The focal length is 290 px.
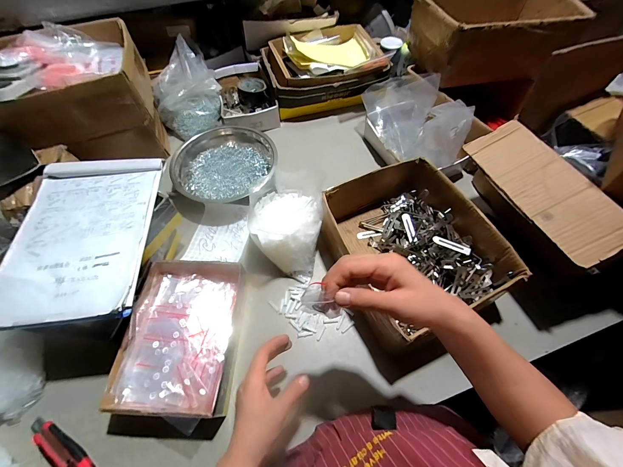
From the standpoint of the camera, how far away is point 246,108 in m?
0.864

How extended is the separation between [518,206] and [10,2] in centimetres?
112.8

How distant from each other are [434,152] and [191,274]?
628 mm

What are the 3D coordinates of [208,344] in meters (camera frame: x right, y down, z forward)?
(-0.178, 0.192, 0.494)

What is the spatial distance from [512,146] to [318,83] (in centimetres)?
50.1

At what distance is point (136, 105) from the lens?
63.7cm

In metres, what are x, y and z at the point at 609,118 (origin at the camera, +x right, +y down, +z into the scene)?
(0.591, -0.229, 0.566)

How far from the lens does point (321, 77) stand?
30.89 inches

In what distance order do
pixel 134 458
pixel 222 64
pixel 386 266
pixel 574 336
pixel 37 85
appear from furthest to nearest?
pixel 222 64 → pixel 37 85 → pixel 574 336 → pixel 134 458 → pixel 386 266

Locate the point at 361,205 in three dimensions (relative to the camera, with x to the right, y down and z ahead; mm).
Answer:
(115, -65, 658)

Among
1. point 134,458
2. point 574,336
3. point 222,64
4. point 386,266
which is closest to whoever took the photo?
point 386,266

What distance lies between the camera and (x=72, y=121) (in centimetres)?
59.2

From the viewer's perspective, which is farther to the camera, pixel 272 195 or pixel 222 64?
pixel 222 64

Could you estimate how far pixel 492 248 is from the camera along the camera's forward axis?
532mm

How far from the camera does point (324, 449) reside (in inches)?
14.10

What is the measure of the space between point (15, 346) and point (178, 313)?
0.259m

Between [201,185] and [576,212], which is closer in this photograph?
[576,212]

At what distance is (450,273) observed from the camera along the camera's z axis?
0.542 meters

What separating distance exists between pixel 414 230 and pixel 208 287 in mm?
438

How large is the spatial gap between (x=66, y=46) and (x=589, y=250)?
113.1 centimetres

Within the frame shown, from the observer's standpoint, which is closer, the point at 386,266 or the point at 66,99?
the point at 386,266

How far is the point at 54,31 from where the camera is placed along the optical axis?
0.659 metres

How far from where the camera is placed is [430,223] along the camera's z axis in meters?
0.620
